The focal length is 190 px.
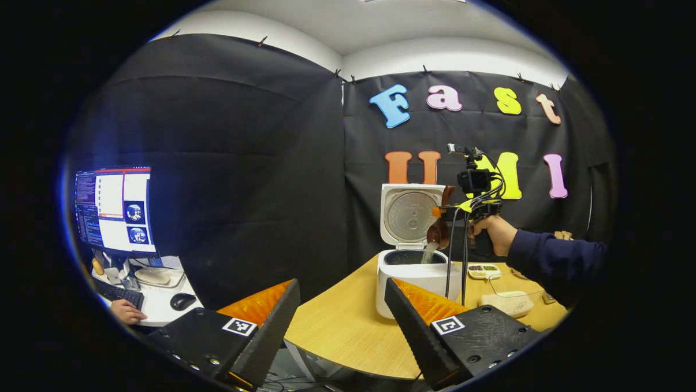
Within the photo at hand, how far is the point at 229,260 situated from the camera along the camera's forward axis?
651 mm

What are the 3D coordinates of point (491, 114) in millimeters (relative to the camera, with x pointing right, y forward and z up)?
(895, 776, 585)

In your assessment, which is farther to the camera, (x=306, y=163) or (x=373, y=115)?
(x=373, y=115)

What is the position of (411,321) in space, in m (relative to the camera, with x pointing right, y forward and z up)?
(0.039, 0.082, -0.086)

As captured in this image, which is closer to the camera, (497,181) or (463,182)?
(463,182)

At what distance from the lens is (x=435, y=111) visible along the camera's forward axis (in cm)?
95.4

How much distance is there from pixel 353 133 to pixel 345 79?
1.931 ft

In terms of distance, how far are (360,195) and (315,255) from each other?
487 mm

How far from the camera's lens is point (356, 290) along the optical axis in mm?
563

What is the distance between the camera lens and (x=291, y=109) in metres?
0.871

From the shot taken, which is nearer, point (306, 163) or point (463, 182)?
point (463, 182)

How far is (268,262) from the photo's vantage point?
79.8 centimetres

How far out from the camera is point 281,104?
32.21 inches

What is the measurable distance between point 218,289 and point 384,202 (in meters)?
0.858

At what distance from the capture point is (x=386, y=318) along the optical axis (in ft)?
1.272

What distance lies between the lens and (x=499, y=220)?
0.264 m

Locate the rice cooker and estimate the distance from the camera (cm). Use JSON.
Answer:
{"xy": [413, 273], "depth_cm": 34.5}

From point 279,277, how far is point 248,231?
33.6 centimetres

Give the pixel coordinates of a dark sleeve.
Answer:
(548, 262)

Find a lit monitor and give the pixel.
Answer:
(116, 210)

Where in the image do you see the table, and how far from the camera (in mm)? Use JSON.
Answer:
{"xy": [343, 331], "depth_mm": 334}

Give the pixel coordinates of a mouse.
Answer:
(181, 301)
